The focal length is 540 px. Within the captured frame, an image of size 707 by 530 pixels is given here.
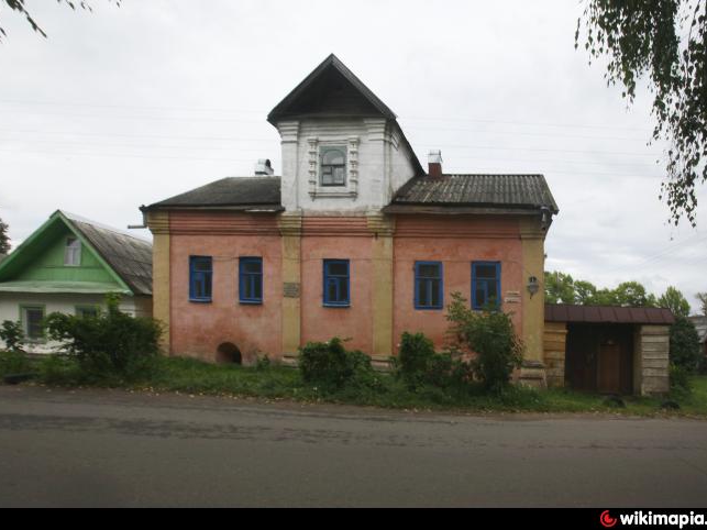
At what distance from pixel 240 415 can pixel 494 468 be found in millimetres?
4492

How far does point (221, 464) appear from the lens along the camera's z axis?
18.7ft

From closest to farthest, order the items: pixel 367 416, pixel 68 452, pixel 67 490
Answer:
pixel 67 490, pixel 68 452, pixel 367 416

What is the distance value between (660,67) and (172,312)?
13048 mm

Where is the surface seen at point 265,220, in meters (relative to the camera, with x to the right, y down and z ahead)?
(-2.41, -1.23, 14.79)

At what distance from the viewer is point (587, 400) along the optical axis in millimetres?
11892

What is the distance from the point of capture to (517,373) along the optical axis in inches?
535

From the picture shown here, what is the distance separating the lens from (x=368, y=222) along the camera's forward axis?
14285 mm

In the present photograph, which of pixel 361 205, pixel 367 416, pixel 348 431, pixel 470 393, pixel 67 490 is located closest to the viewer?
pixel 67 490

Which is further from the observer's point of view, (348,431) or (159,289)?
(159,289)

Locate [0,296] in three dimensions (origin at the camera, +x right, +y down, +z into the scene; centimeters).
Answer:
(-1186, 105, 1821)

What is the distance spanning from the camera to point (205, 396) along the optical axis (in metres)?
10.5

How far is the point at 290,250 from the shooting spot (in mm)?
14657

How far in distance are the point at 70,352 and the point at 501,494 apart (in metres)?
9.60

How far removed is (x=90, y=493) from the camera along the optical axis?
480 centimetres

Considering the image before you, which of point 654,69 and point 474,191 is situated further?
point 474,191

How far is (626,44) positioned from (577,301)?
65239 mm

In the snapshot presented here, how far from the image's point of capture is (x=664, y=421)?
9.69m

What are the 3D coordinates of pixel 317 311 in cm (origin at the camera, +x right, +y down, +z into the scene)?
(-98, 127, 1463)

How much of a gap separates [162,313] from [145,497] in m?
11.3

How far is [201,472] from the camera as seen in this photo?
5.42 m

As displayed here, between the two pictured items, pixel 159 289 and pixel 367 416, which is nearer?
pixel 367 416

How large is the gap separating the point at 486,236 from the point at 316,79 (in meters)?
6.21
